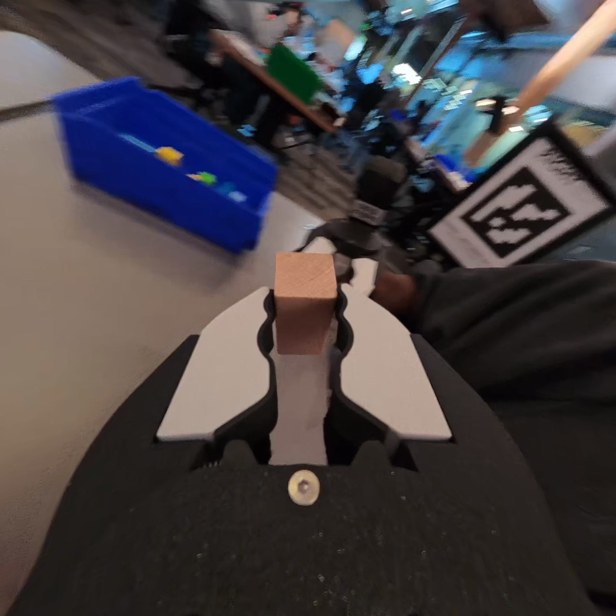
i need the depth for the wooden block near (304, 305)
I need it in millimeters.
Roughly 123 millimeters from the viewpoint.

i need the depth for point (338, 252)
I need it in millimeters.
Roughly 320 millimeters from the viewpoint.

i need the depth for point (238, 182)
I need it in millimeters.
Roughly 563 millimeters from the viewpoint.

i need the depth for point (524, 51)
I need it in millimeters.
Roughly 4133 millimeters from the viewpoint.

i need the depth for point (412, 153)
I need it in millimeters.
Roughly 2919 millimeters from the viewpoint.

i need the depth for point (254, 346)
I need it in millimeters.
Roughly 88 millimeters from the viewpoint.

